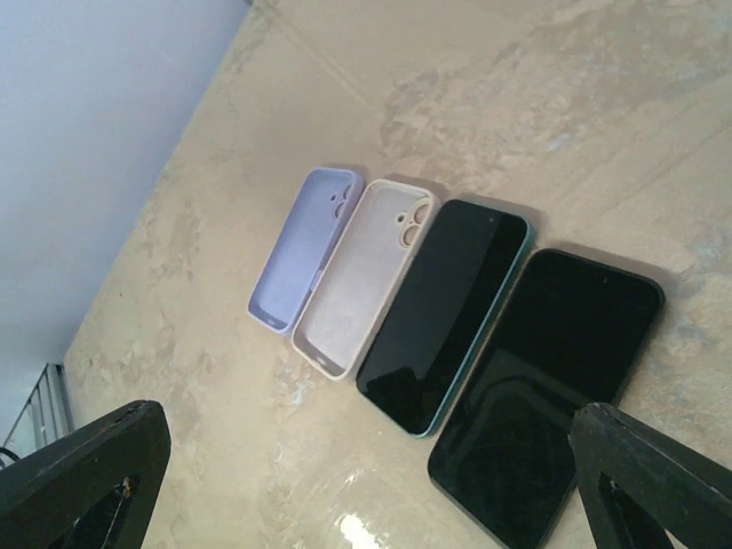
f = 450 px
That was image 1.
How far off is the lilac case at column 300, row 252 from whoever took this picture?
40.1 centimetres
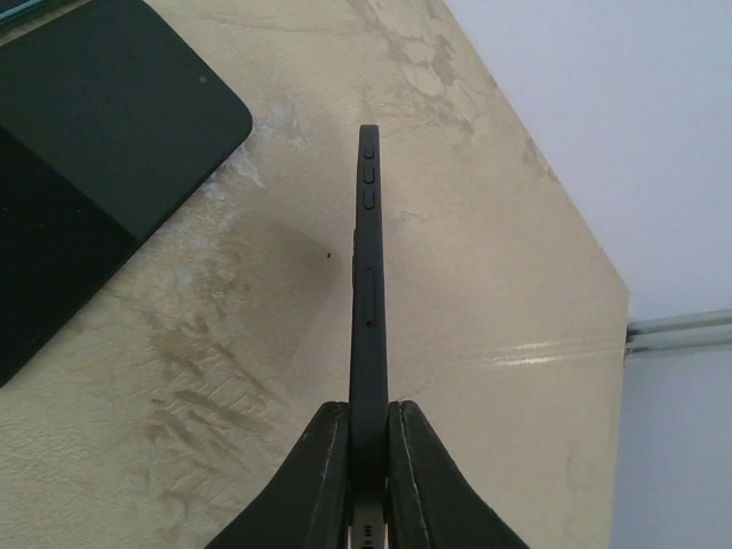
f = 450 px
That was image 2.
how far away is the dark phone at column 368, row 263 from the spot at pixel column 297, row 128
13.9 centimetres
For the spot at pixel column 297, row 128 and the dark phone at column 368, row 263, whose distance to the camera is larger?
the spot at pixel column 297, row 128
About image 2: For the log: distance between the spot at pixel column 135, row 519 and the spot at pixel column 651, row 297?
52.3 centimetres
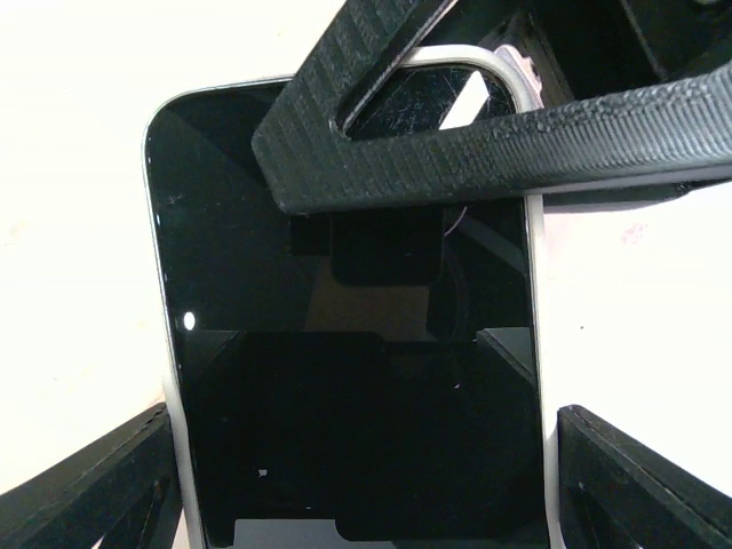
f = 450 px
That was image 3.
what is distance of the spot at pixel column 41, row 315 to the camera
22.4 centimetres
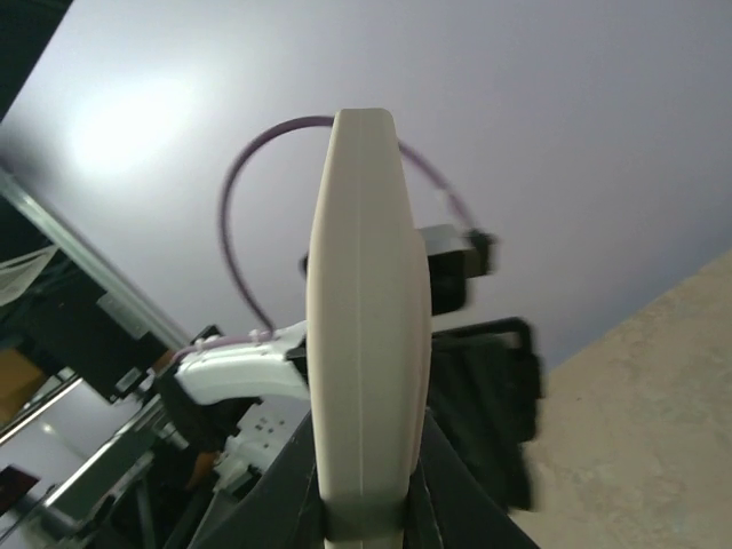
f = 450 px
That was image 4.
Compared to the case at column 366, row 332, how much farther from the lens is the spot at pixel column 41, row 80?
67.2 centimetres
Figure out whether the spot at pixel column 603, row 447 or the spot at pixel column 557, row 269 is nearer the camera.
the spot at pixel column 603, row 447
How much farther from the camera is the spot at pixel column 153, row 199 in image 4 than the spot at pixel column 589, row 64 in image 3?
68.3 centimetres
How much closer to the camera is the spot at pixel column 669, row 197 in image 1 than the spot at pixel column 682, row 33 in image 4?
38.5 centimetres
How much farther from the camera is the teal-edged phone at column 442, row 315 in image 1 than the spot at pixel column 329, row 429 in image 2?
20.3 centimetres
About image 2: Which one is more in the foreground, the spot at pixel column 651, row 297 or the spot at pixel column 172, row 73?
the spot at pixel column 172, row 73
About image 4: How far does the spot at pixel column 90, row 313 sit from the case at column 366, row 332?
98.9 centimetres
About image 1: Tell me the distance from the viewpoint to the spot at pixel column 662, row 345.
20.5 centimetres
